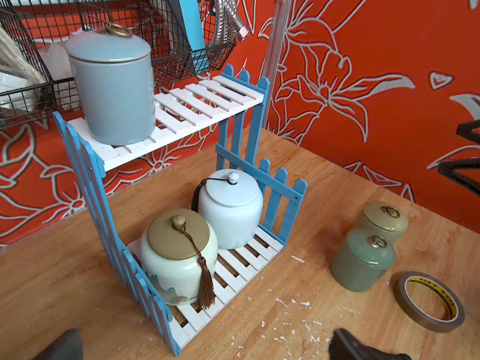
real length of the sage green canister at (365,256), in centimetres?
10.8 centimeters
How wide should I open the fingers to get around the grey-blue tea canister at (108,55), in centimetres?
7.3 centimeters
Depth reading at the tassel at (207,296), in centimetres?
39.3 centimeters
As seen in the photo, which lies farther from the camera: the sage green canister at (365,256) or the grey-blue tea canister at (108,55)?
The sage green canister
